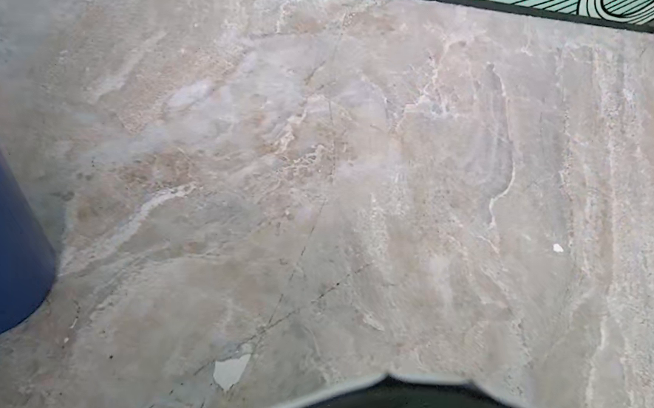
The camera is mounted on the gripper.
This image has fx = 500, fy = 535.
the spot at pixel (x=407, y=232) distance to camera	345 mm
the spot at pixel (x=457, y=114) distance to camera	416 mm
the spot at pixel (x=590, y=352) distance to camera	321 mm
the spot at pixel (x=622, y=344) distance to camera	330 mm
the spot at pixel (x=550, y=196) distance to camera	390 mm
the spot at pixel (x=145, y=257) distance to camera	304 mm
